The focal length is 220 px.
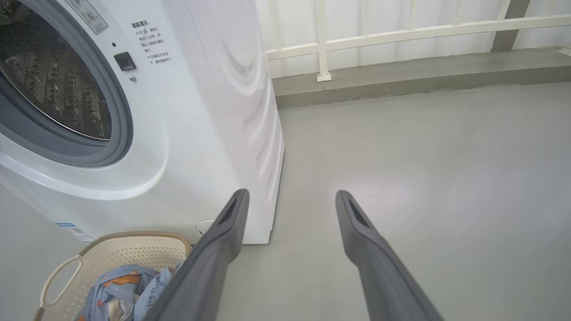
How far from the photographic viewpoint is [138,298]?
15.28 inches

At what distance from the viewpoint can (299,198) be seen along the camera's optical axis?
0.65 meters

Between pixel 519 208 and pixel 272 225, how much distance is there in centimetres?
59.0

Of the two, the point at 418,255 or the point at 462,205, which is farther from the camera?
the point at 462,205

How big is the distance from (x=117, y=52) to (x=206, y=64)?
111 millimetres

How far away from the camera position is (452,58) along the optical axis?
1.07m

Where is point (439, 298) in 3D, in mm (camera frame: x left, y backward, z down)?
(-282, -391, 253)

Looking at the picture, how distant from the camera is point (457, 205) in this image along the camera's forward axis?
0.53 meters

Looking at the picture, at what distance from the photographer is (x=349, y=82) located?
1047 mm

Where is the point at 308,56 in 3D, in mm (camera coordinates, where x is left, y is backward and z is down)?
(-122, -1133, -534)

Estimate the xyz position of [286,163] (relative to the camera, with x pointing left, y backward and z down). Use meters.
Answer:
(-0.005, -0.783, 0.011)

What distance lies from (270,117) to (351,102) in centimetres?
57.0

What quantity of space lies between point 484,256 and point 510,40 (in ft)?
3.81

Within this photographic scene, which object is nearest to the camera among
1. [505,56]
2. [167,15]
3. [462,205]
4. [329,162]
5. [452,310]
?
[167,15]

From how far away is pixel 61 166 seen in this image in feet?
1.42

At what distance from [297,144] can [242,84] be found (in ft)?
1.53

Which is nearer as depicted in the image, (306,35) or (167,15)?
(167,15)

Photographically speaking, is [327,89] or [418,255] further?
[327,89]

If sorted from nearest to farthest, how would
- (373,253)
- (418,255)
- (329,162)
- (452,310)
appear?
1. (373,253)
2. (452,310)
3. (418,255)
4. (329,162)

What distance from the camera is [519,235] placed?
44.5cm

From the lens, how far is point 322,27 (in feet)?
3.21

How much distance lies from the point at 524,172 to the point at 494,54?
2.595 feet

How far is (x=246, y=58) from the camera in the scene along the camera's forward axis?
44.7cm
